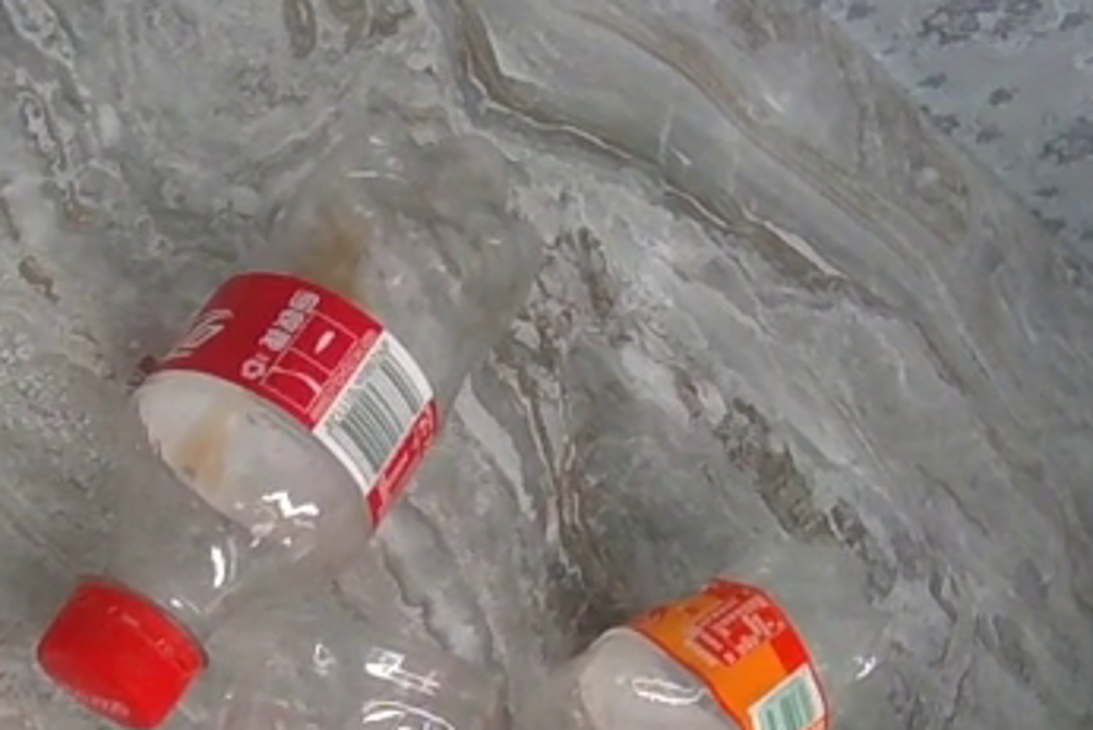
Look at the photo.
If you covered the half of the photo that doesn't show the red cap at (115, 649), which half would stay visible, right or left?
left
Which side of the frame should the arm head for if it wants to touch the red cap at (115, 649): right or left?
left
